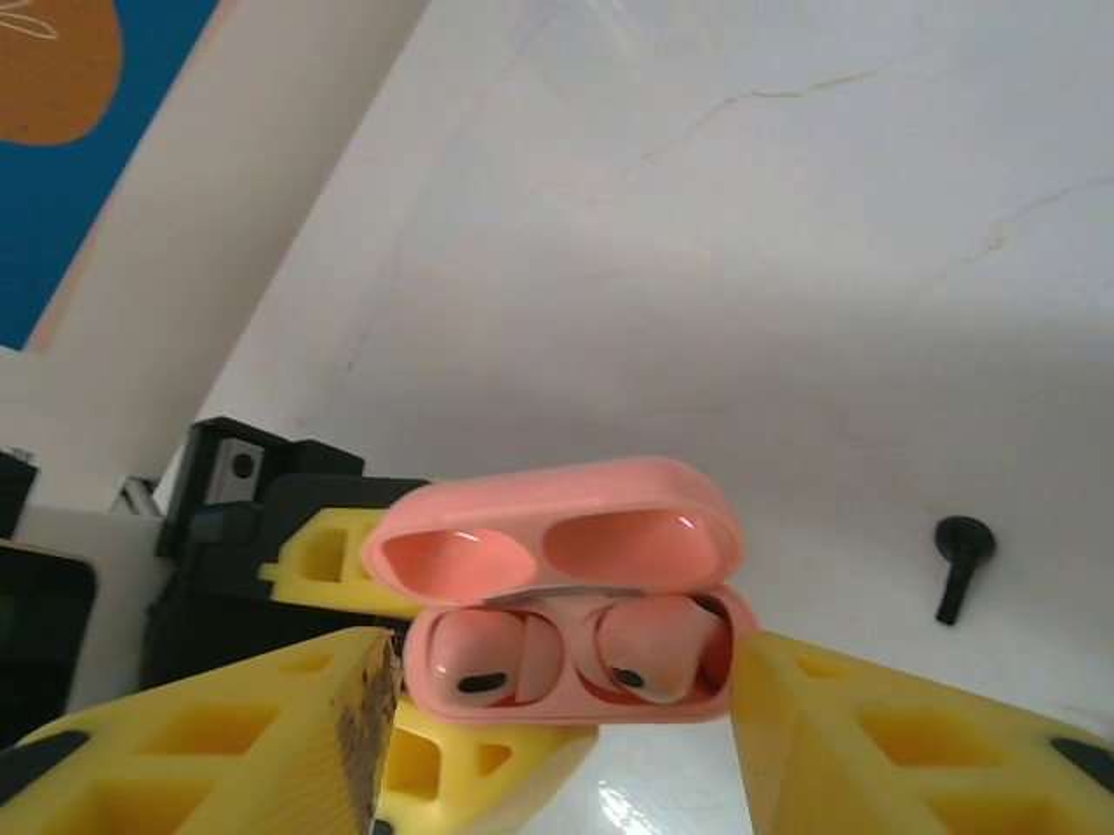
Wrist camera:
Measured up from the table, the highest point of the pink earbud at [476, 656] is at 16.2 cm.
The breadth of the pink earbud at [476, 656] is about 1.4 cm.
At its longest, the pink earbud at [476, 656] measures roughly 2.1 cm.
